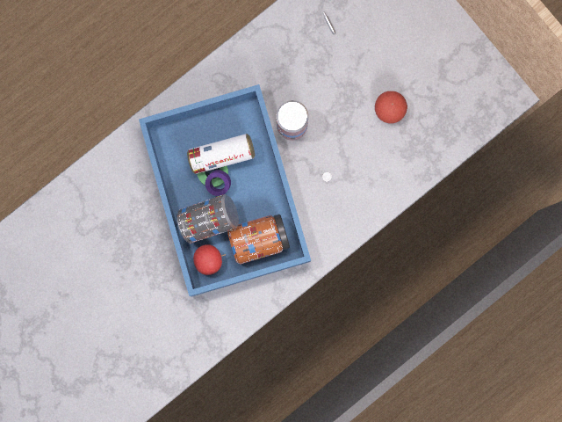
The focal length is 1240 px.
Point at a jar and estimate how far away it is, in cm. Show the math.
Pixel: (258, 238)
Opposite edges: (232, 246), (284, 231)
Apparent size = √((284 − 232)² + (246 − 231)²) = 54 px
Actual size ≈ 11.1 cm
Depth = focal length × actual size ÷ apparent size = 1240 × 11.1 ÷ 54 = 254.9 cm
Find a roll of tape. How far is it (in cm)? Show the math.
Pixel: (219, 175)
Opposite edges: (209, 191), (227, 173)
Apparent size = √((227 − 209)² + (191 − 173)²) = 25 px
Actual size ≈ 5.5 cm
Depth = focal length × actual size ÷ apparent size = 1240 × 5.5 ÷ 25 = 272.8 cm
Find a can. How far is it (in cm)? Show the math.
Pixel: (291, 120)
Opposite edges: (277, 120), (307, 120)
Apparent size = 307 − 277 = 30 px
Actual size ≈ 6.2 cm
Depth = focal length × actual size ÷ apparent size = 1240 × 6.2 ÷ 30 = 256.3 cm
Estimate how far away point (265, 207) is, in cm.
263.0
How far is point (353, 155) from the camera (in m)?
2.642
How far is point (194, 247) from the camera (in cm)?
262.4
